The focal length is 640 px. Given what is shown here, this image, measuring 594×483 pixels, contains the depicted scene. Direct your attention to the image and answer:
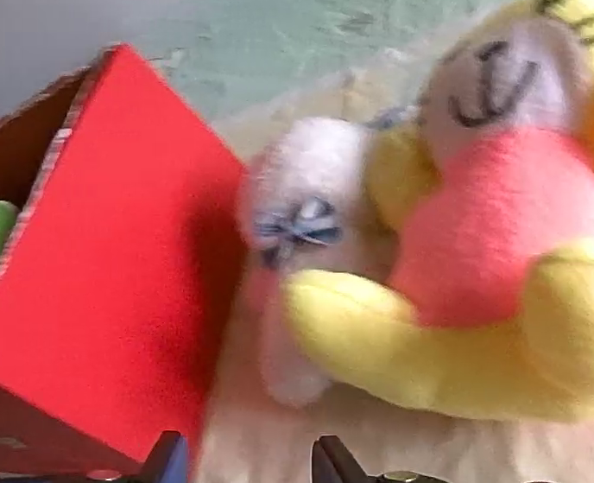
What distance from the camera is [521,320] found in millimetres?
162

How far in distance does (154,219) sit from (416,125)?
130 mm

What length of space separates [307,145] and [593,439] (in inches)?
6.11

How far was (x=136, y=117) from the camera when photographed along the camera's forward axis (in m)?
0.303

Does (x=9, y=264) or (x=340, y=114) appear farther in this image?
(x=340, y=114)

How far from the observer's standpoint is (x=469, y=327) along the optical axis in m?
0.177

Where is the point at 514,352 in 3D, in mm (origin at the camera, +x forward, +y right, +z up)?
(165, 59, -29)

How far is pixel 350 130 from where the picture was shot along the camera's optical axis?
26.1cm

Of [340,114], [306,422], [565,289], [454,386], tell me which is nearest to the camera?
[565,289]

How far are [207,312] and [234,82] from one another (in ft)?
0.816

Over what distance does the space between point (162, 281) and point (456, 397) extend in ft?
0.520

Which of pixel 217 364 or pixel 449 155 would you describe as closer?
pixel 449 155

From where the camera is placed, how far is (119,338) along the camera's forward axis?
261mm

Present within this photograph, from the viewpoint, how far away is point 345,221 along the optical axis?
0.245 m

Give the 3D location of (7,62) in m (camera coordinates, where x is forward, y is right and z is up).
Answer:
(0.811, -0.398, 0.256)

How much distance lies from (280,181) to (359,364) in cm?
9.6

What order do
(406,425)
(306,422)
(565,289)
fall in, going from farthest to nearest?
(306,422), (406,425), (565,289)

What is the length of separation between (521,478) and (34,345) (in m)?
0.181

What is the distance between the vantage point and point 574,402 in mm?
156

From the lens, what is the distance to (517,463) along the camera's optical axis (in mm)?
203

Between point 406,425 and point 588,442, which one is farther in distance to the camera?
point 406,425

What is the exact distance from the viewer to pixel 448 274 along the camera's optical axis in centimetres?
18.3

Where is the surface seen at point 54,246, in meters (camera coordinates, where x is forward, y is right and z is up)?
(0.244, -0.096, -0.001)
